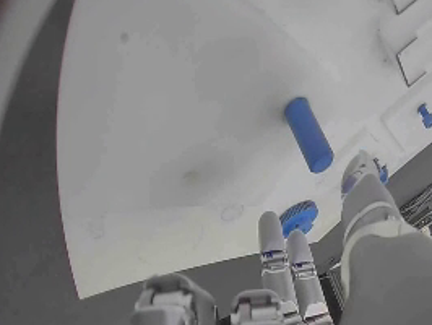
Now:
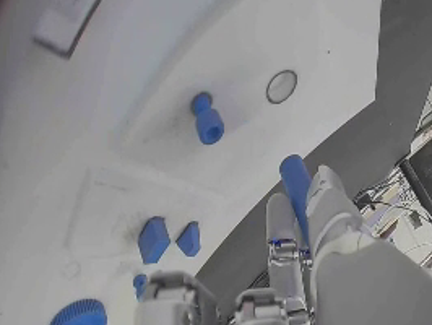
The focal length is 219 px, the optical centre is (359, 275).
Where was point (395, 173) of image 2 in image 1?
out of view
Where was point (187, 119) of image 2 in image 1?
[410, 111]
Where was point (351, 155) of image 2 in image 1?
out of view
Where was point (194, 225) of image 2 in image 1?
[384, 166]
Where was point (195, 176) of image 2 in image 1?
[398, 138]
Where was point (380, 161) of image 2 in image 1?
out of view
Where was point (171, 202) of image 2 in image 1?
[382, 150]
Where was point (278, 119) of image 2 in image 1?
out of view
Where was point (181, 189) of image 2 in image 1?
[389, 144]
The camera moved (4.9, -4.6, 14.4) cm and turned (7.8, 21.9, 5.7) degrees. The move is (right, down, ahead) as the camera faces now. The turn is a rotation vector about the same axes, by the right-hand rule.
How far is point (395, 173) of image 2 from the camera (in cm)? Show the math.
Same point in image 1: out of view, so can't triangulate
Depth ≈ 60.7 cm
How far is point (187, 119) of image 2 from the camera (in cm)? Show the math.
Same point in image 1: (410, 111)
Lens distortion: too large to triangulate
Depth ≈ 8.4 cm
